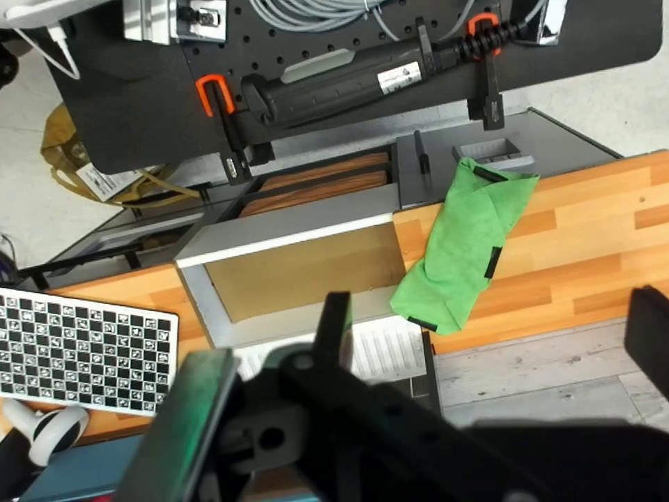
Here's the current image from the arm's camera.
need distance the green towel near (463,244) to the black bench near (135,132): 437 mm
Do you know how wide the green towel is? 106 mm
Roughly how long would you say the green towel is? 258 mm
